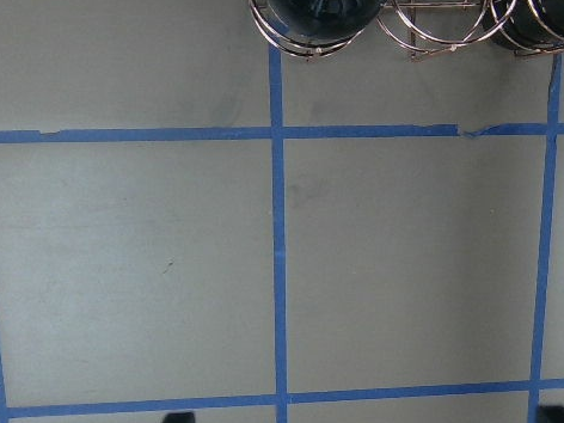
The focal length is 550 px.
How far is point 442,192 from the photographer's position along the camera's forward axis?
47.0 centimetres

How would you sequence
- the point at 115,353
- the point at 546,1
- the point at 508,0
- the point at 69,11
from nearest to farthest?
the point at 546,1
the point at 508,0
the point at 69,11
the point at 115,353

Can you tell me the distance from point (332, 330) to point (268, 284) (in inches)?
2.82

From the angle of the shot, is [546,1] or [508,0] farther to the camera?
[508,0]

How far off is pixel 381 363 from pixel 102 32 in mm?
367

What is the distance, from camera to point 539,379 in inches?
19.79

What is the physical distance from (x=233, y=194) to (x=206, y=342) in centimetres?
13.4

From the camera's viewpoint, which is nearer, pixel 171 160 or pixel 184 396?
pixel 171 160

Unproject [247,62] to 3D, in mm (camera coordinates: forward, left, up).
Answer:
(451, 27, 120)

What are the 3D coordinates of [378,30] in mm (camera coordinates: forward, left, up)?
(446, -78, 148)

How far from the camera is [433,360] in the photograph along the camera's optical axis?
49.8 centimetres

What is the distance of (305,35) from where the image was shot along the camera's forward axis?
30.7 centimetres

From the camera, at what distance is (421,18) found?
0.445m

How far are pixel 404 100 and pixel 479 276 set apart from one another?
17.1cm

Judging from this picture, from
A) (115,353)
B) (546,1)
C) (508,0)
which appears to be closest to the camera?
(546,1)

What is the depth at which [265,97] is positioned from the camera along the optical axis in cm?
45.5

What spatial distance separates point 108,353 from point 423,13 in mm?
393

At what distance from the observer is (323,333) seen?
0.492 meters

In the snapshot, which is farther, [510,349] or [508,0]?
[510,349]

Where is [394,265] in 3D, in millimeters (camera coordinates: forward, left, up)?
(482, -100, -48)

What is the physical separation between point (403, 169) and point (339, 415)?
0.233 meters

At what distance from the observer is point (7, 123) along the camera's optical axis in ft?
1.502

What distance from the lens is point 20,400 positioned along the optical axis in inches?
19.70
